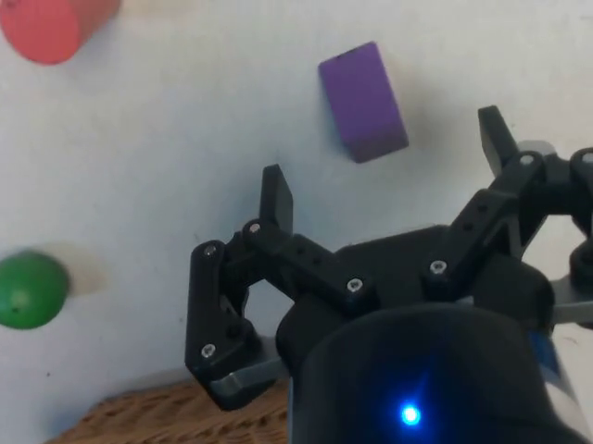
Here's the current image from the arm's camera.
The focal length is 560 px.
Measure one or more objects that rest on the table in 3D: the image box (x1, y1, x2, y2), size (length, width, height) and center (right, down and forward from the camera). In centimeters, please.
1. purple block: [320, 43, 409, 163]; [5.2, 2.8, 3.2]; [3.2, -5.2, 26.2] cm

